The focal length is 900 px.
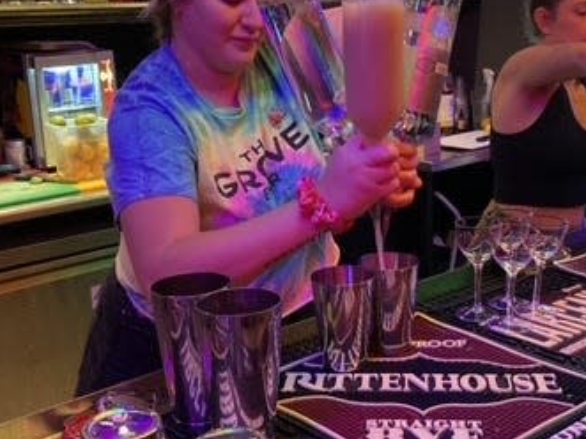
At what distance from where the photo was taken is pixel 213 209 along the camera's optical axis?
1490 millimetres

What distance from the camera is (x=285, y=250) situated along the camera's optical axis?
1.28m

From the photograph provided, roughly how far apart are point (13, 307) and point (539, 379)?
1941 mm

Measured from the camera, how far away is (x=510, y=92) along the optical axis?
7.87 feet

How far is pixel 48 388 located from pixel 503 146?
1588mm

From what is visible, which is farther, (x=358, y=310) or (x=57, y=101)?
(x=57, y=101)

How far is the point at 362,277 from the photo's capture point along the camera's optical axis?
128cm

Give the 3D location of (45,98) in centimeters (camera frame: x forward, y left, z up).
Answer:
(308, 83, 41)

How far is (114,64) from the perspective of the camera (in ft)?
11.2

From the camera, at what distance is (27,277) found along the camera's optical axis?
110 inches

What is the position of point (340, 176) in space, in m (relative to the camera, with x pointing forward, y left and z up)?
(1.17, -0.06, 0.06)

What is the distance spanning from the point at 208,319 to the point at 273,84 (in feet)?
2.27

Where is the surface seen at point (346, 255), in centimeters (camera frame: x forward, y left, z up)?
(329, -19, -13)

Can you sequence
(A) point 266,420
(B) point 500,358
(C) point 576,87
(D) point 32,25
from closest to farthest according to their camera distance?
(A) point 266,420 < (B) point 500,358 < (C) point 576,87 < (D) point 32,25

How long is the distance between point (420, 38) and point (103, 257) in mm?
1956

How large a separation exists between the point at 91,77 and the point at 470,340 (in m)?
2.18

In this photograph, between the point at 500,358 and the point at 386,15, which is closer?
the point at 386,15

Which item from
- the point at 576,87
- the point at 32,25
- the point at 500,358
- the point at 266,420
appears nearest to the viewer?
the point at 266,420

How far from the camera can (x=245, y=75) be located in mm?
1595

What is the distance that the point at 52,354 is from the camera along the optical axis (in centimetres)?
287

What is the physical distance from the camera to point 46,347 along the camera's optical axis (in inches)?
113

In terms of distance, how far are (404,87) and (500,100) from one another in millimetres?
1365

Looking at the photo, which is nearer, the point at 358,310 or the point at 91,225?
the point at 358,310
